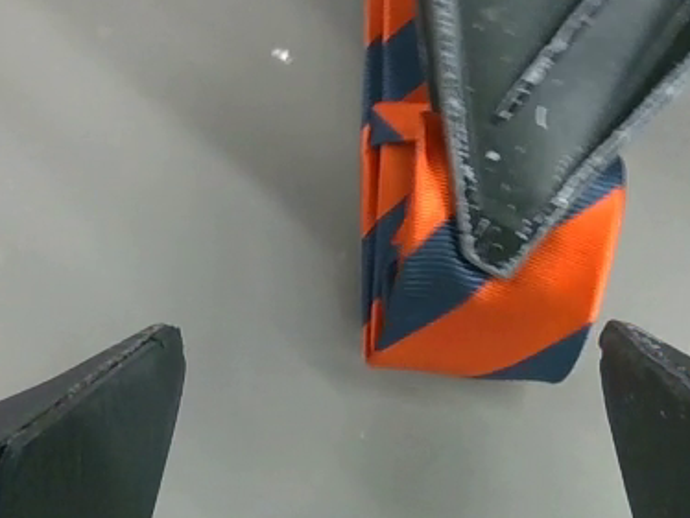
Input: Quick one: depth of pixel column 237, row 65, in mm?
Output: 236
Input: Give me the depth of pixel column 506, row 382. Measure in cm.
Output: 21
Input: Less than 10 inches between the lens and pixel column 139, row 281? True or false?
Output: True
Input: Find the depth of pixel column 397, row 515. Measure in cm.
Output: 20
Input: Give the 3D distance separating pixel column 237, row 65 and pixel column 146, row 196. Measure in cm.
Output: 5
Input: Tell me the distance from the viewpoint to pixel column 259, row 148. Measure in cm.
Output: 23
